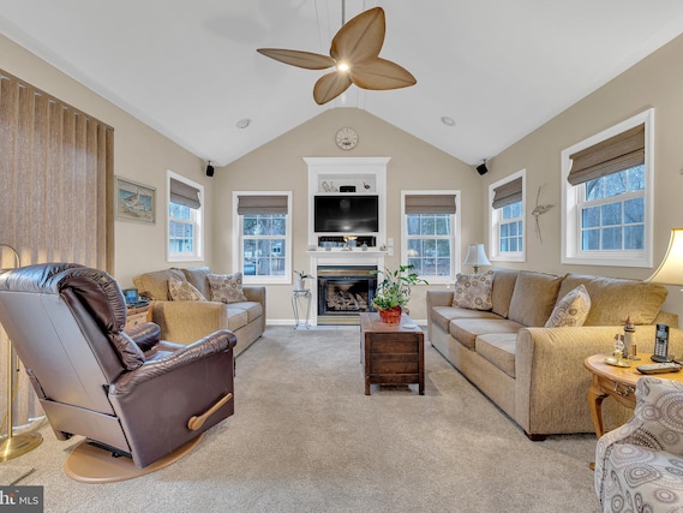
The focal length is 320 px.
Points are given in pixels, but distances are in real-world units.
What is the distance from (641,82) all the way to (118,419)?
3.90 metres

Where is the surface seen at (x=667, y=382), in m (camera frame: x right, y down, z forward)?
(1.19, 0.46, 1.16)

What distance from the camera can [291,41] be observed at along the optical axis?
3.27 metres

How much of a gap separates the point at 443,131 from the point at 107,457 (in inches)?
189

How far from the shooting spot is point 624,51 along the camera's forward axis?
2.29 metres

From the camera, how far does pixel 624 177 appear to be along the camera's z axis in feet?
8.47

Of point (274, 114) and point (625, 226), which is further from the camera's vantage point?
point (274, 114)

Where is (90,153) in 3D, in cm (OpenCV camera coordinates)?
(-208, -86, 268)

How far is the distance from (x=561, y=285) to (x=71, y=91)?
4354mm

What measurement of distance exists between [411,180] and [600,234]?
8.99 feet

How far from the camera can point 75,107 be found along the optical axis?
101 inches

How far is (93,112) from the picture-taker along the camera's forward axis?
2.77 m

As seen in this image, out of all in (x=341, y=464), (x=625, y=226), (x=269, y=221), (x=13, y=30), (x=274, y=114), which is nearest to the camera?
(x=341, y=464)

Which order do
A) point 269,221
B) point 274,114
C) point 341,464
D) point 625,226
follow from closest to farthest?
point 341,464 < point 625,226 < point 274,114 < point 269,221

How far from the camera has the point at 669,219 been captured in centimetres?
212

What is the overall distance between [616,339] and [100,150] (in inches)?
156

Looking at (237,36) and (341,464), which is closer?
(341,464)

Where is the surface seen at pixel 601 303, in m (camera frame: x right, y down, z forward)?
(1.82, 0.33, 2.22)

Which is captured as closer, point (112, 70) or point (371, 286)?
point (112, 70)

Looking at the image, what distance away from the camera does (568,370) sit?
1.90 metres

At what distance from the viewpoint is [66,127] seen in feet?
8.03

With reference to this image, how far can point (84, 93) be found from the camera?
2687 mm

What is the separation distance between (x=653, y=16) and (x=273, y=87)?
3.33 meters
